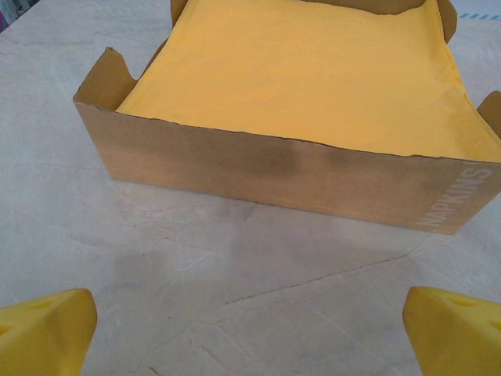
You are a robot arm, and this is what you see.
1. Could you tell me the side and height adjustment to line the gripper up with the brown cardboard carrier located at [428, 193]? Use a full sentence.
The horizontal and vertical correction to target the brown cardboard carrier is 9 centimetres to the right and 1 centimetre up.
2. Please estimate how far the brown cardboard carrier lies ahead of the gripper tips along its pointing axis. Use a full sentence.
The approach depth from the fingertips to the brown cardboard carrier is about 6 centimetres.
